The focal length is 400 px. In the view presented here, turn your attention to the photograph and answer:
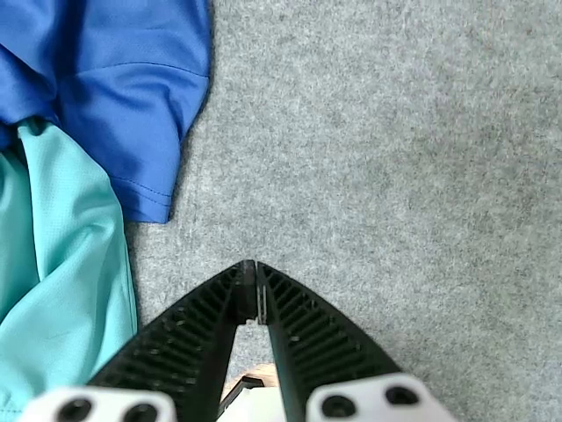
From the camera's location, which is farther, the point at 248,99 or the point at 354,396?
the point at 248,99

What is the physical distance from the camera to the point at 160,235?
0.265m

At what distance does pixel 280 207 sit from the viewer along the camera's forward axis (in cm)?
26.1

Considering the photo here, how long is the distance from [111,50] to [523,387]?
341 mm

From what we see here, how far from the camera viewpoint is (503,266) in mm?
261

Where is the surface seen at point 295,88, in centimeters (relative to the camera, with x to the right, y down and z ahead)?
(1.6, -7.6, 25.5)

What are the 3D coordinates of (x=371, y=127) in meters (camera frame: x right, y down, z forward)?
(0.064, -0.051, 0.256)

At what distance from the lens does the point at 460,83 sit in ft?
0.829

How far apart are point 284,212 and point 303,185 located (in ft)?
0.070

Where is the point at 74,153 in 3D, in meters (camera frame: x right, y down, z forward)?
(-0.104, -0.028, 0.212)

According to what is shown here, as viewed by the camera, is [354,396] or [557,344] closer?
[354,396]

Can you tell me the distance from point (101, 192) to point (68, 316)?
0.071 meters

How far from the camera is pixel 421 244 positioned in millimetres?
261

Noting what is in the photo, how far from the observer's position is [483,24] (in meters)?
0.250

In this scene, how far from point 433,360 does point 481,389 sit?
38mm

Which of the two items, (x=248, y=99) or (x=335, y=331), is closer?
(x=335, y=331)

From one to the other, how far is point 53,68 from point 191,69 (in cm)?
8.0

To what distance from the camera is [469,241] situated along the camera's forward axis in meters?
0.260

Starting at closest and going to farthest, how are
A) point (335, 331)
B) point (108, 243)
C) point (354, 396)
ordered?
1. point (354, 396)
2. point (335, 331)
3. point (108, 243)

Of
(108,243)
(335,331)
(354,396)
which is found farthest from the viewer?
(108,243)

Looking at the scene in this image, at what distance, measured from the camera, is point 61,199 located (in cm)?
21.1

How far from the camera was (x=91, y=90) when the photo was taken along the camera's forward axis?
9.81 inches

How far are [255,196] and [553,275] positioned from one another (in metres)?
0.201
